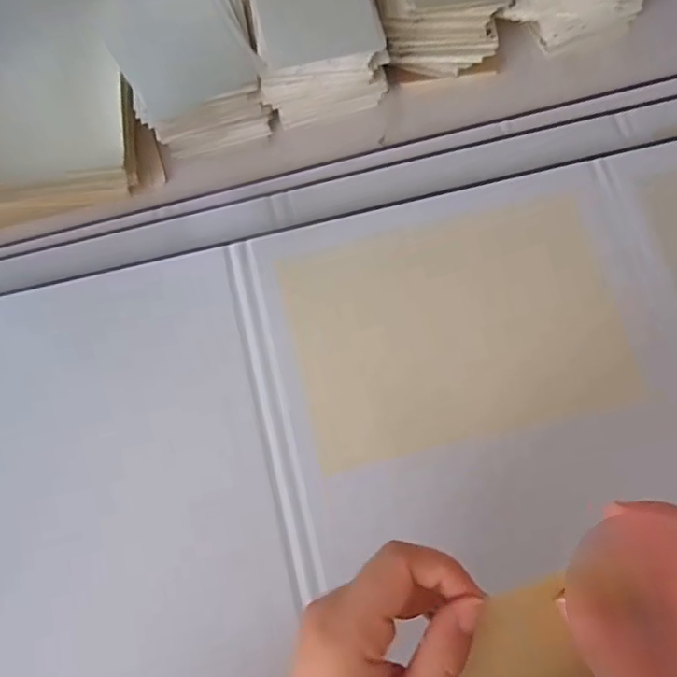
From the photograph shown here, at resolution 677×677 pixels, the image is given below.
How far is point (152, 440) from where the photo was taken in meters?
0.581

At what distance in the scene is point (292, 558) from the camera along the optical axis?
14.00 inches

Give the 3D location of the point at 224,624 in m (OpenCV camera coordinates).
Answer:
(-0.117, 0.295, 0.567)

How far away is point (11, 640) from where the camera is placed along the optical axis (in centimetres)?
41.3

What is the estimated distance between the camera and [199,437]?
0.616 metres

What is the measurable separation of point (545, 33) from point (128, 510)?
0.561m

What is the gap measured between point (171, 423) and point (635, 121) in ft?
1.669

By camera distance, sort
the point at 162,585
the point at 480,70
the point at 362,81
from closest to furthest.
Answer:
the point at 362,81
the point at 480,70
the point at 162,585

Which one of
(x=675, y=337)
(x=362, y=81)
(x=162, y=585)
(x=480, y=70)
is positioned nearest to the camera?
(x=675, y=337)

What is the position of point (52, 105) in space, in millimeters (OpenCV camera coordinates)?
(-223, -180, 467)

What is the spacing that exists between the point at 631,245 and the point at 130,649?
53.3 centimetres

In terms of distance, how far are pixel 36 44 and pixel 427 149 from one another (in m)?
0.326

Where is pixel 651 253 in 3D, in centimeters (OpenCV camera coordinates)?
(22.5, -6.0, 40.4)

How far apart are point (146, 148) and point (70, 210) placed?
77 millimetres

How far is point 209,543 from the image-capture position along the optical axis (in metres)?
0.592

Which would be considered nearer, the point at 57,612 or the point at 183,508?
the point at 57,612

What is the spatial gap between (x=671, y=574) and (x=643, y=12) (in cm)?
48.2

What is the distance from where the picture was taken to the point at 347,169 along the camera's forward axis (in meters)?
0.470

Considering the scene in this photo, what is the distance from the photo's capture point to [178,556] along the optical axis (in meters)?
0.562

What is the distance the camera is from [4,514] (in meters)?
0.441

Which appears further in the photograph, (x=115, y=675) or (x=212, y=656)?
(x=212, y=656)

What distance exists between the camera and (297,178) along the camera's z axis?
1.526 ft
